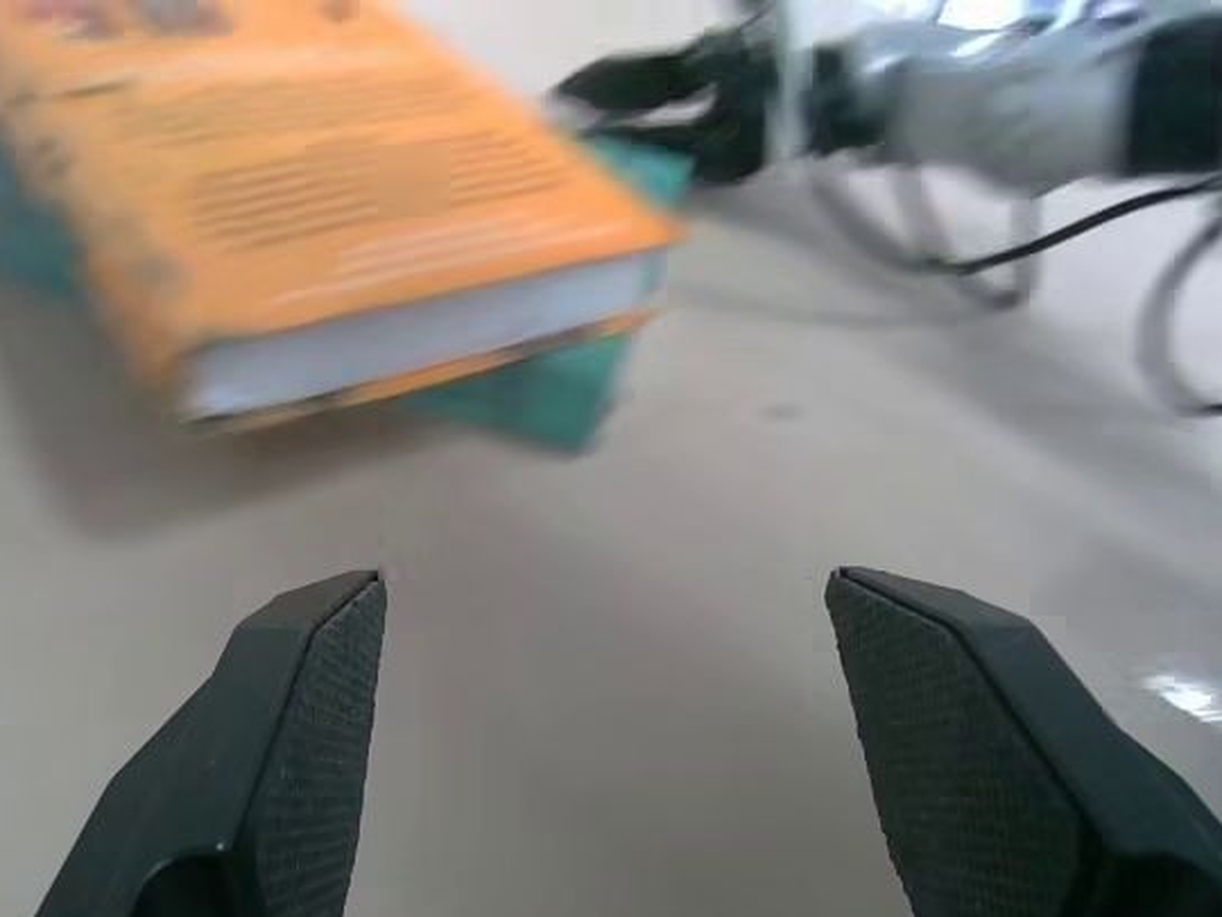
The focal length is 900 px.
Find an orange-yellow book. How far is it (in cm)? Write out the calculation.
Pixel: (313, 209)
Edge pixels: (62, 210), (652, 210)
Size in the image = 652 - 62 = 590 px
Real size ≈ 16.8 cm
Distance = focal length * real size / size in the image = 900 * 16.8 / 590 = 25.6 cm
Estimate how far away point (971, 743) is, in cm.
7.2
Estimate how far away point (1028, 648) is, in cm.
7.3
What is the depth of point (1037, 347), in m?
0.37
